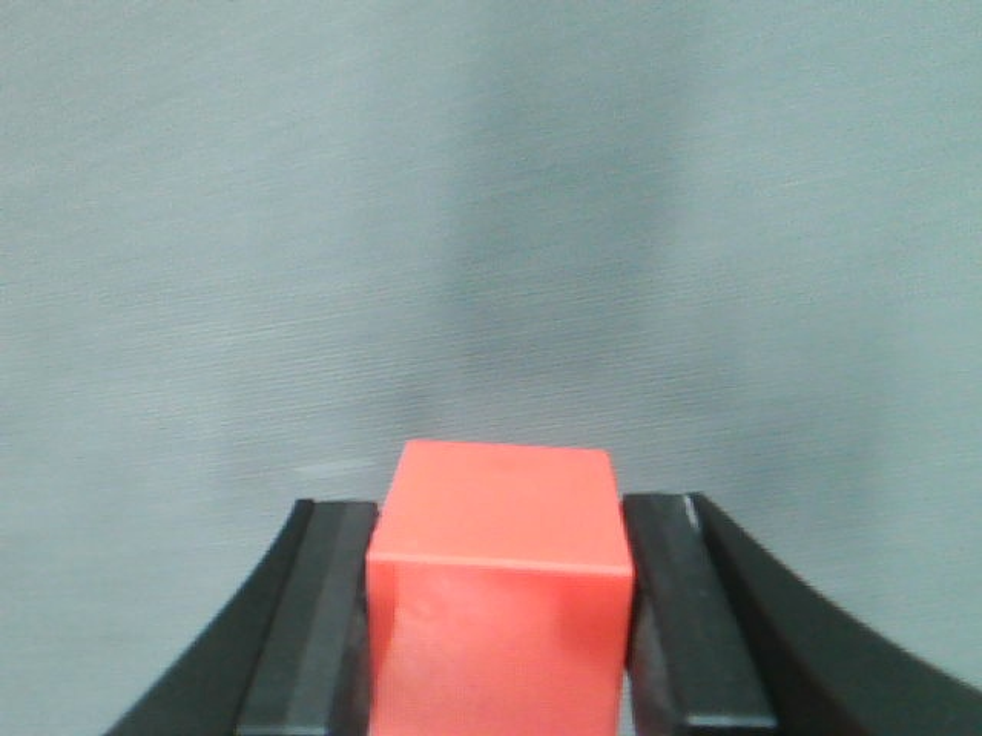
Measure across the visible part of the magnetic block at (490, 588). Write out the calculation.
Physical size ≈ 3.4 cm
Opposite edges: (369, 588), (631, 588)
Apparent size = 631 - 369 = 262 px
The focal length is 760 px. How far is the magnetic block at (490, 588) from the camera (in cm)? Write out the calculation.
Distance from the camera = focal length * physical size / apparent size = 760 * 3.4 / 262 = 9.9 cm
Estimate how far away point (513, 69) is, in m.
0.205
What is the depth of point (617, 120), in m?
0.203
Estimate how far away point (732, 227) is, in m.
0.199
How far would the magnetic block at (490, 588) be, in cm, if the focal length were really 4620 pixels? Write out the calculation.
Distance from the camera = focal length * physical size / apparent size = 4620 * 3.4 / 262 = 60.0 cm
